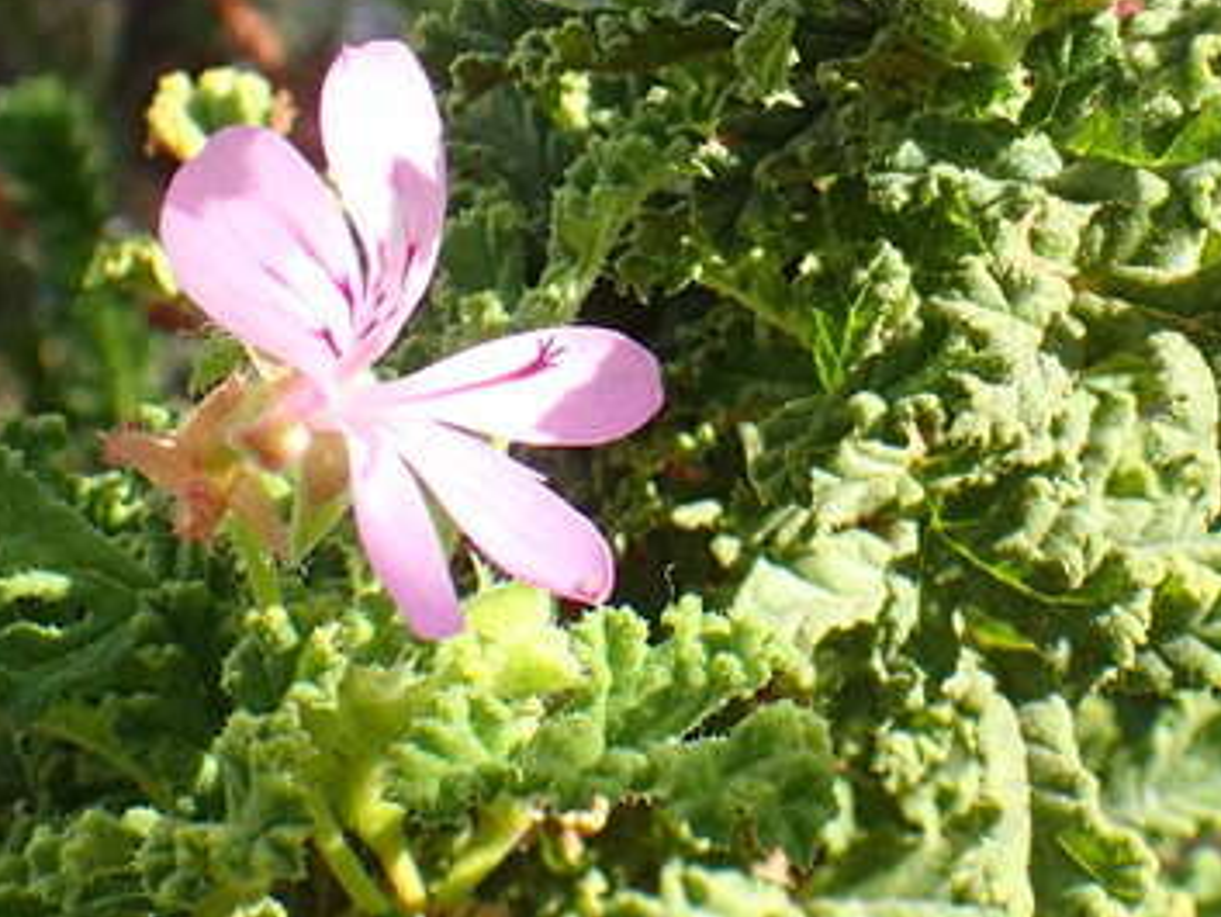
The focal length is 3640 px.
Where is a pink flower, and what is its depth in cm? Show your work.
Location: (351, 320)
Opposite edges: (250, 129), (568, 603)
Apparent span = √((568 - 250)² + (603 - 129)²) = 571 px
Actual span ≈ 3.3 cm
Depth = focal length · actual span / apparent span = 3640 · 3.3 / 571 = 21.0 cm
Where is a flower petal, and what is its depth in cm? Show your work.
Location: (385, 178)
Opposite edges: (378, 43), (385, 347)
Apparent span = √((385 - 378)² + (347 - 43)²) = 304 px
Actual span ≈ 1.8 cm
Depth = focal length · actual span / apparent span = 3640 · 1.8 / 304 = 21.6 cm
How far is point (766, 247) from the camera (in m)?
0.222
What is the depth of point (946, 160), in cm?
21.5
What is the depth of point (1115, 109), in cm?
22.0
